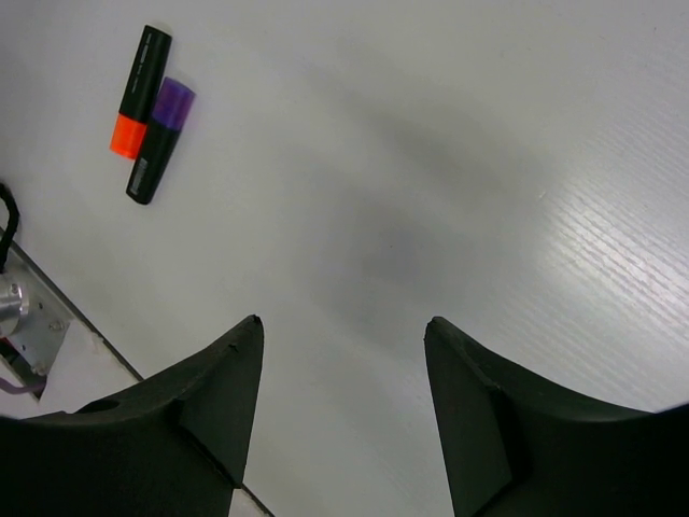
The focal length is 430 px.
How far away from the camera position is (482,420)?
8.6 cm

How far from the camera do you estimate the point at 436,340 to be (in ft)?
0.424

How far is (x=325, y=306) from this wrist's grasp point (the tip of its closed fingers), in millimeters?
167

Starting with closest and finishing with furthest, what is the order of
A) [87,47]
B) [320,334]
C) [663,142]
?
[663,142], [320,334], [87,47]

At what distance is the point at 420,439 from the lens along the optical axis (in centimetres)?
30.2

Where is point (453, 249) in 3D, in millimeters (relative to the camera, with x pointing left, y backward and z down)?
(-66, -275, -9)

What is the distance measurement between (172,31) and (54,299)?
287mm

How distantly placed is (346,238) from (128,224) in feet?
0.695

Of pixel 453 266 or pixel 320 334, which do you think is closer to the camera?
pixel 453 266

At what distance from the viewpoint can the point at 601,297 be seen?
24.7cm

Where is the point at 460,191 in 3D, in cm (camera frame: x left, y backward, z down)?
(-6.8, -26.9, -4.6)

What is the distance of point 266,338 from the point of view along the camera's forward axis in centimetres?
33.9

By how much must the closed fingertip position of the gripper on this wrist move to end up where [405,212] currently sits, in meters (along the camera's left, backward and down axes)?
(-0.038, -0.135, -0.056)

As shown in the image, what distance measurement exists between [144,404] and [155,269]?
329 millimetres

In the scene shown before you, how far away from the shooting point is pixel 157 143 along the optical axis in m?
0.337

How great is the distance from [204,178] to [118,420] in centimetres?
30.6

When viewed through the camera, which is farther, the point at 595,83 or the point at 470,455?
the point at 595,83

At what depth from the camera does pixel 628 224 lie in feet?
0.777

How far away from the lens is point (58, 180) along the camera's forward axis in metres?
0.405

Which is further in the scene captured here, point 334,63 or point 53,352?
point 53,352

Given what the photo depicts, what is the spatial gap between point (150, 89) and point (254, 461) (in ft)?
1.050

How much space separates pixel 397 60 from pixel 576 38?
0.103 m

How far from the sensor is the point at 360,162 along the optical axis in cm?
29.0

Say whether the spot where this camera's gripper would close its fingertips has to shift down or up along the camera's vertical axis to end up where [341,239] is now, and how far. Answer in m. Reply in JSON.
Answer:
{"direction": "up", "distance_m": 0.039}

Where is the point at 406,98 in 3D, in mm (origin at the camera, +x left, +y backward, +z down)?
(-35, -273, -107)

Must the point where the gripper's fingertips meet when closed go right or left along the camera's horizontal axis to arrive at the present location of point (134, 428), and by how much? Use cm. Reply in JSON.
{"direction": "left", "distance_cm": 2.8}

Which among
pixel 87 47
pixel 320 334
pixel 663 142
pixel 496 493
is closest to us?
pixel 496 493
